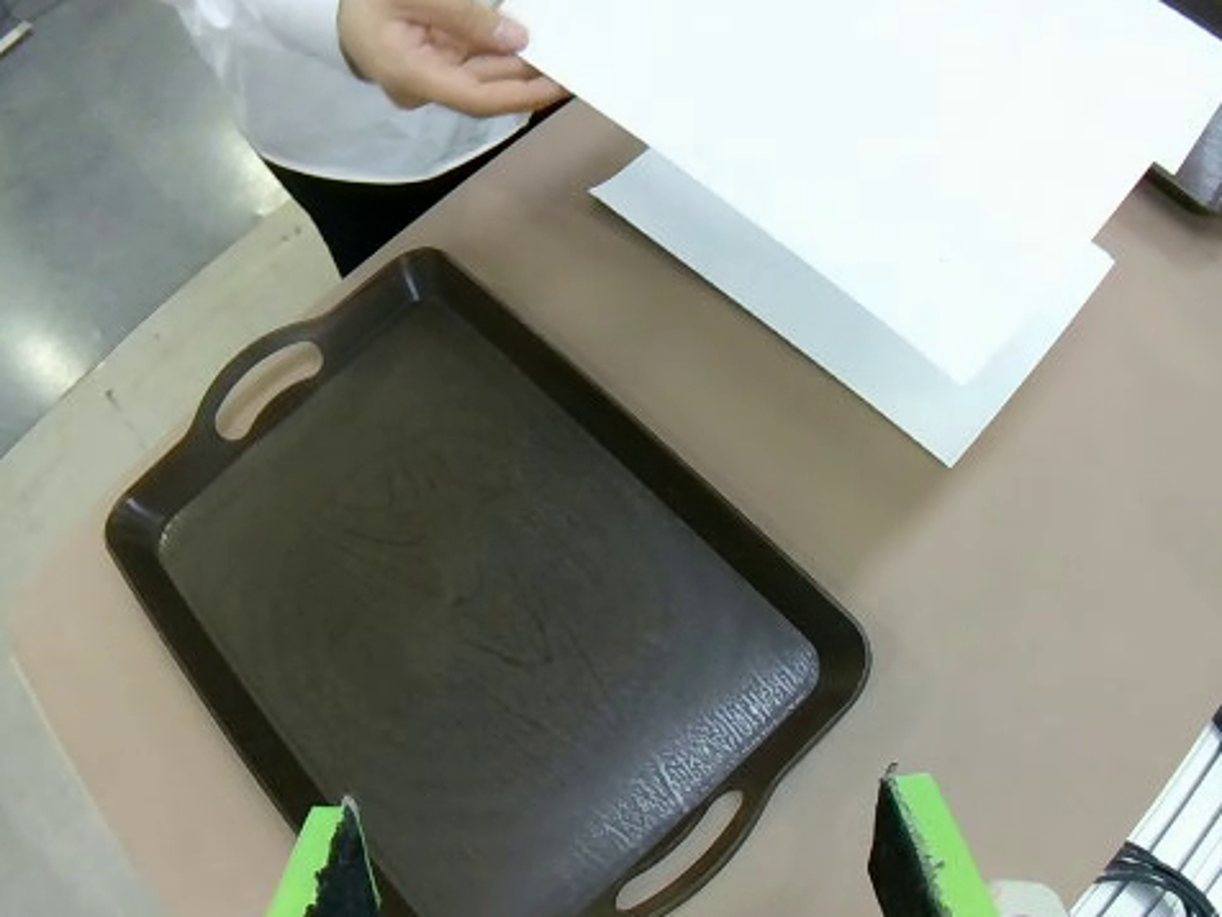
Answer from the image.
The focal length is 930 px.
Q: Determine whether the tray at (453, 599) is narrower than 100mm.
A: No.
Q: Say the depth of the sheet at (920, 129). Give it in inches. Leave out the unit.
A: 15.0
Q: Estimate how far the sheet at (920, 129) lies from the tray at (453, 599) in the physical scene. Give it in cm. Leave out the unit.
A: 34.8
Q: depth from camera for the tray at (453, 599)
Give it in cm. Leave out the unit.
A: 52.0
